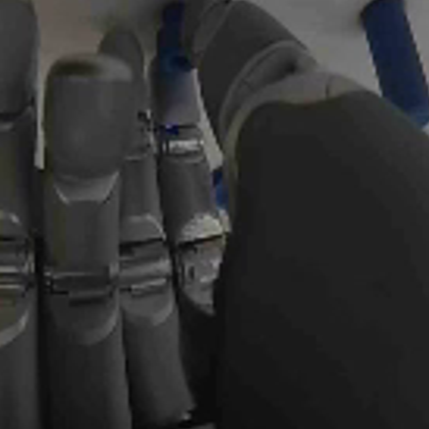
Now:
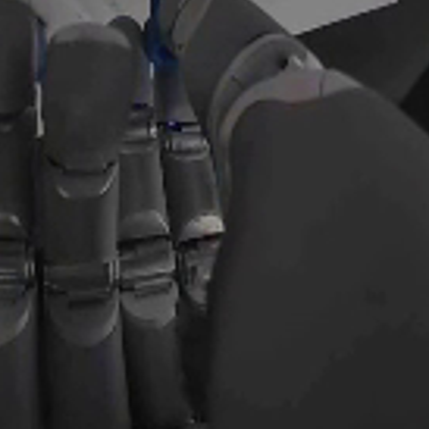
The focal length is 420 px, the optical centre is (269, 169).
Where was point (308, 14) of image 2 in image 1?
out of view
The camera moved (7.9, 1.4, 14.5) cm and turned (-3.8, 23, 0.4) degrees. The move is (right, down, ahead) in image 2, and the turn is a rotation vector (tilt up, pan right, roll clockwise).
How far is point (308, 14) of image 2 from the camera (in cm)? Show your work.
Match in image 1: out of view, so can't triangulate
Depth ≈ 24.4 cm
